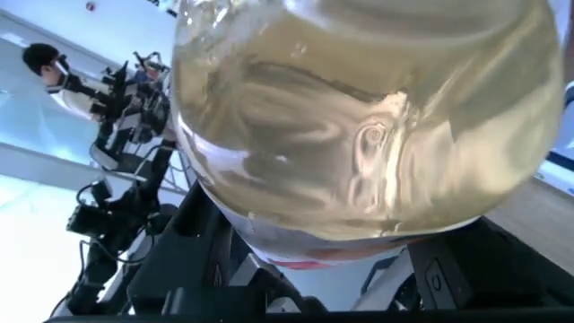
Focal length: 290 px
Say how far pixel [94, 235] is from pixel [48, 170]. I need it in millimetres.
I'd say 2572 millimetres.
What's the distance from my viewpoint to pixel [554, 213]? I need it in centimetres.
It's 41.6 centimetres away.
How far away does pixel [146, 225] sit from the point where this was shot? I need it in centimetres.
I'd say 62.6 centimetres.
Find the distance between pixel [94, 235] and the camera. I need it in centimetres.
59.2 centimetres from the camera.
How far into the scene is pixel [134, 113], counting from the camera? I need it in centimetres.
Looks like 158.1 centimetres.
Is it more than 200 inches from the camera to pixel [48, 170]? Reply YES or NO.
NO
